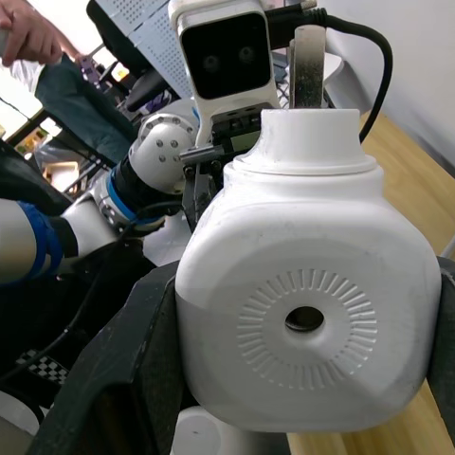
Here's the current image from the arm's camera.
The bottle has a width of 2.1 inches.
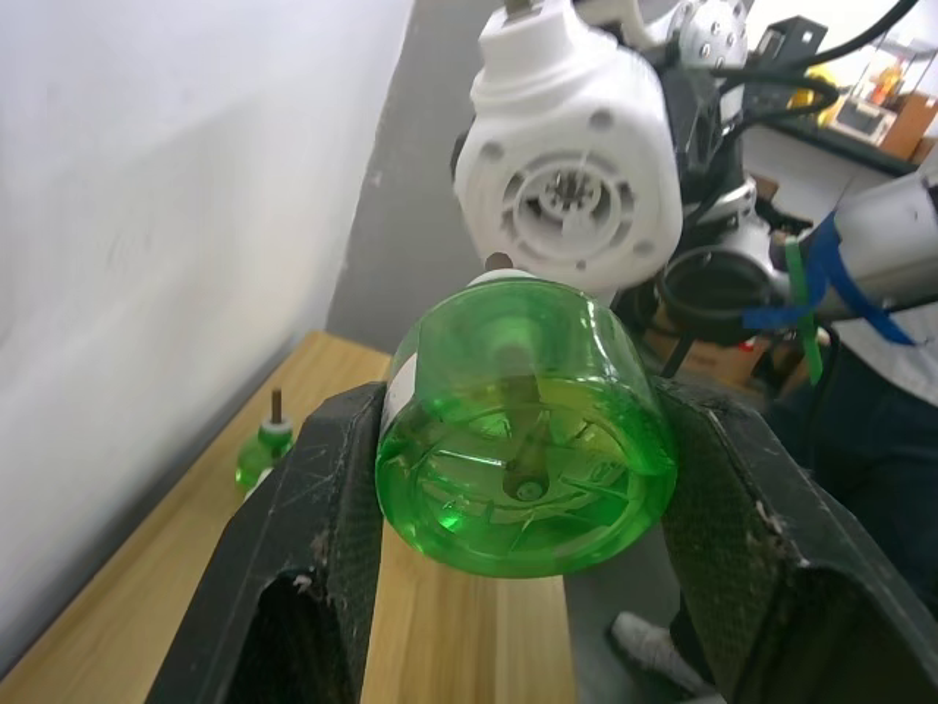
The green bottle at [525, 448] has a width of 1.6 inches.
